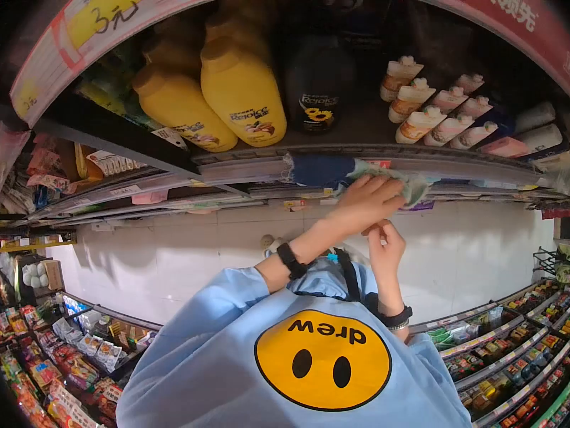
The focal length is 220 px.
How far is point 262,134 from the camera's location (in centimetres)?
27.9

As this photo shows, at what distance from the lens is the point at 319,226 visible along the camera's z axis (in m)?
0.351

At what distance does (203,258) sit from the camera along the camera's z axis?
148.3cm

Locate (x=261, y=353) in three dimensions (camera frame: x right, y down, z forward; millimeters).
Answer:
(-29, 158, 213)

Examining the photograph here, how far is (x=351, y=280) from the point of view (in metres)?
0.468

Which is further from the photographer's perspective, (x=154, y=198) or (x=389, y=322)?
(x=154, y=198)

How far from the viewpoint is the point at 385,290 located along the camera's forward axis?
334 millimetres

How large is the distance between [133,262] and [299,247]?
6.110 feet

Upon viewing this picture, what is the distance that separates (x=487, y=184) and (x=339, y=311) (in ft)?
2.176

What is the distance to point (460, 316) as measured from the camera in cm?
115.5

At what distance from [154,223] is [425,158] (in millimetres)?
1678

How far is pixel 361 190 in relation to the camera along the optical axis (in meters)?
0.314

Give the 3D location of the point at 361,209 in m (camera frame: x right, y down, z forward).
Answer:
(0.115, -0.008, 0.320)

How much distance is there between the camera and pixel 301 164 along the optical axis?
34.0 centimetres

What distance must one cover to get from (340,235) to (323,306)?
118 mm

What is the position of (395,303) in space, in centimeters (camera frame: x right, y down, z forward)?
(19.5, 15.8, 33.1)

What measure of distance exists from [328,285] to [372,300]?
0.097 m

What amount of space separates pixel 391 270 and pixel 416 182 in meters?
0.161

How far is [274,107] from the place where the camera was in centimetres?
22.5
